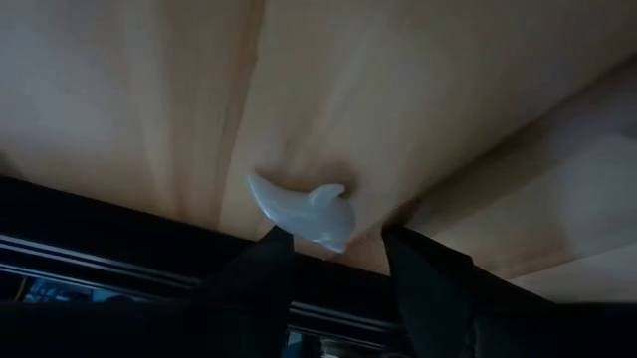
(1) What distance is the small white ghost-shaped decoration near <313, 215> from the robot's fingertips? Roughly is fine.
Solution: ~1in
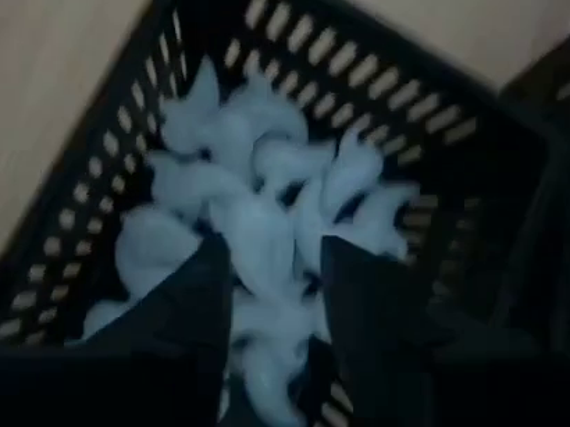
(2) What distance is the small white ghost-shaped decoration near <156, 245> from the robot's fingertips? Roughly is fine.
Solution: ~2in
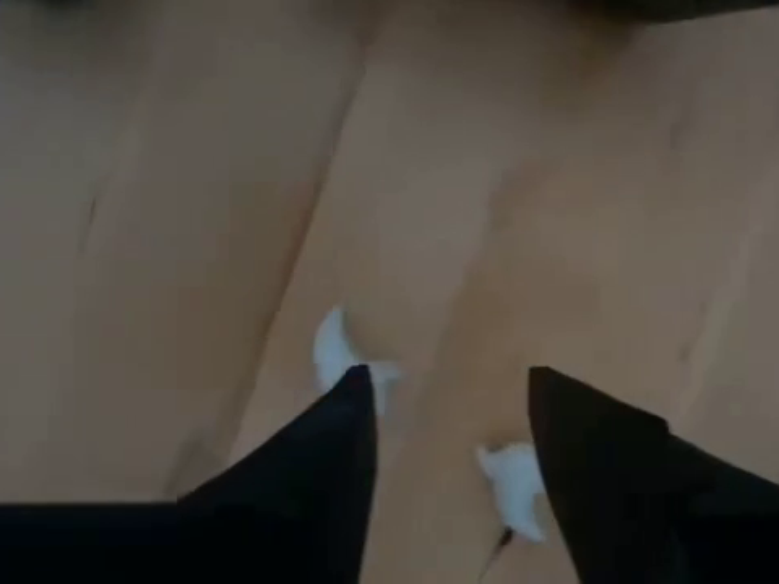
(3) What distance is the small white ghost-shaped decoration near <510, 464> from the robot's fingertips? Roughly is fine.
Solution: ~3in
